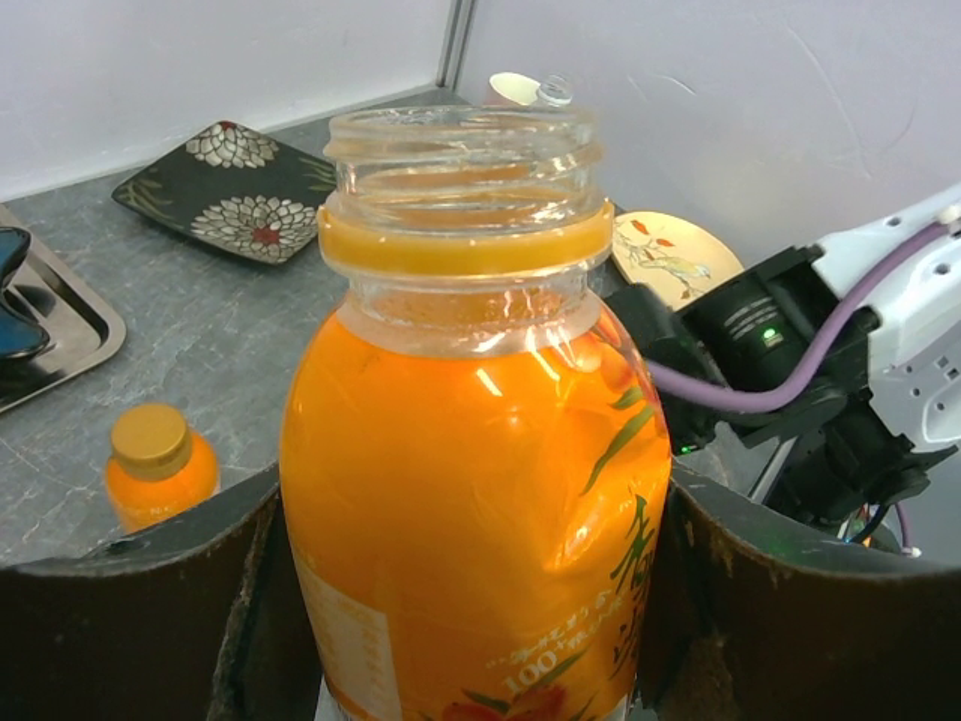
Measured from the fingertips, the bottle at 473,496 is 0.074 m away.
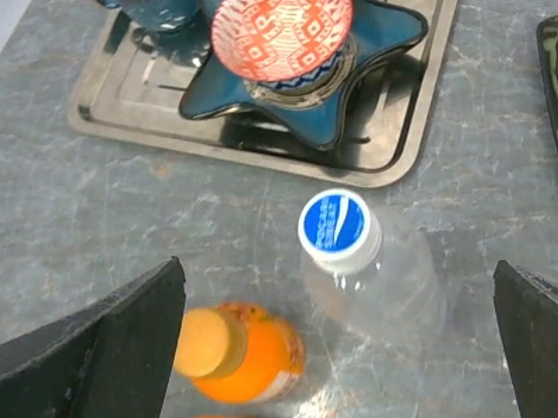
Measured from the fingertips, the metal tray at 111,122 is 0.447 m away.
